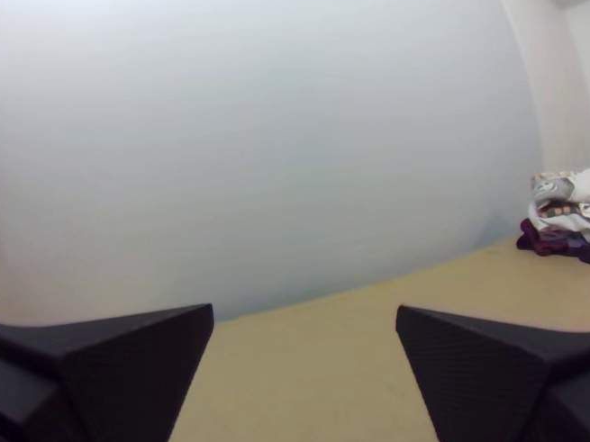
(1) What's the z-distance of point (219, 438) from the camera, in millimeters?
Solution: It's 227 millimeters away.
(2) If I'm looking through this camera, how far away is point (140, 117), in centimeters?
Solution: Roughly 51.9 centimeters.
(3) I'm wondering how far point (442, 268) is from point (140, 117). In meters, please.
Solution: It comes to 0.672 meters.
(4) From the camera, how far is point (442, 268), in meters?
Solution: Looks like 0.588 meters.
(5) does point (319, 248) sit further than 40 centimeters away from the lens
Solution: yes
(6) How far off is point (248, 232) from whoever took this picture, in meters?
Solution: It's 0.597 meters away.
